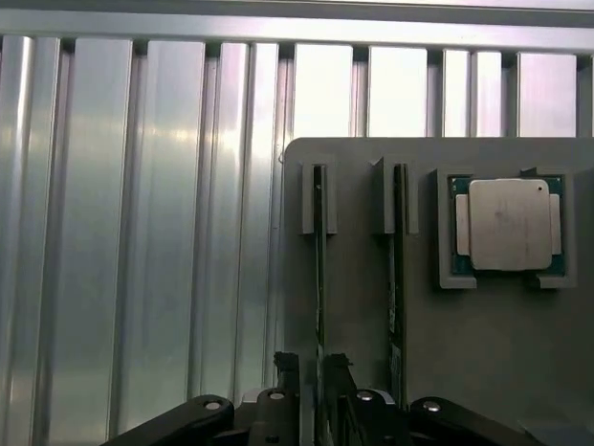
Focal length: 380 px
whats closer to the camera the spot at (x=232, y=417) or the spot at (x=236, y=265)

spot at (x=232, y=417)

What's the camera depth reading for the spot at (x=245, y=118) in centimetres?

20.1

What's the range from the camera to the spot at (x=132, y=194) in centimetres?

19.8

